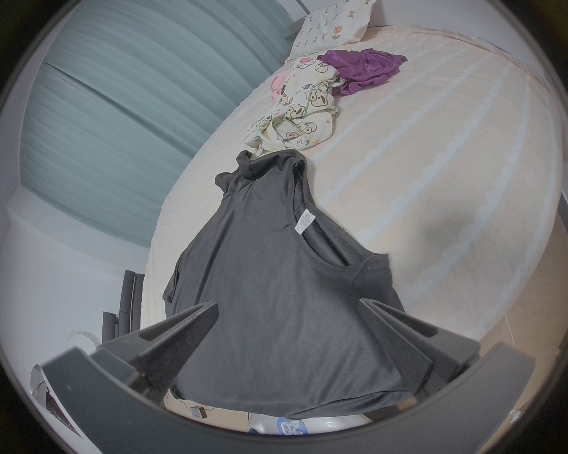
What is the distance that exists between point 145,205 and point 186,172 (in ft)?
3.617

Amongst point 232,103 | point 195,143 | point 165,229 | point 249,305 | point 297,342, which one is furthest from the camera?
point 195,143

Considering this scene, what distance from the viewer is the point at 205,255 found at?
0.335 m

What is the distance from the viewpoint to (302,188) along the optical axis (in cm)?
22.6

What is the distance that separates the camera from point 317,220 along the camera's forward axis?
0.193m

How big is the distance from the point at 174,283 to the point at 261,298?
1.254 ft

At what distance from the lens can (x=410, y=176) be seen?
146mm

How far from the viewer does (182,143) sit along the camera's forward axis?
1221mm

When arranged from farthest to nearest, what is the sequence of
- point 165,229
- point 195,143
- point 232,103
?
point 195,143, point 232,103, point 165,229

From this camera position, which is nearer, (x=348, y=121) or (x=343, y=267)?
(x=343, y=267)

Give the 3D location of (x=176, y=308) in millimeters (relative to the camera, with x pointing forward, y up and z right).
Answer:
(354, -233, -307)

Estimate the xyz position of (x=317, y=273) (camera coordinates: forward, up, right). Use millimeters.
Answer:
(171, -53, 40)

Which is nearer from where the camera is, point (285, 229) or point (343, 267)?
point (343, 267)

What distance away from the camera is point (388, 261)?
12.5 cm

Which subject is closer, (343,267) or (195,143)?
(343,267)

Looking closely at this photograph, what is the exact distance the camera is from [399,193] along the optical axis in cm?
15.0

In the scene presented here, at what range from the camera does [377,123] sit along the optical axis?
196 mm

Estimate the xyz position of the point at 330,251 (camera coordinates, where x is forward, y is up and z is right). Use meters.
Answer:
(0.169, -0.028, 0.054)

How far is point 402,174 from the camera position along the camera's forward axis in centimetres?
15.3

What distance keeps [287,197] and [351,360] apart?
8.97 inches

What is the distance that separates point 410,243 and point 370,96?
0.303 metres

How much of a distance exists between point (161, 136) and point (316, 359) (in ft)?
5.985

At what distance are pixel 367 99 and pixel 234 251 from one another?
402 millimetres
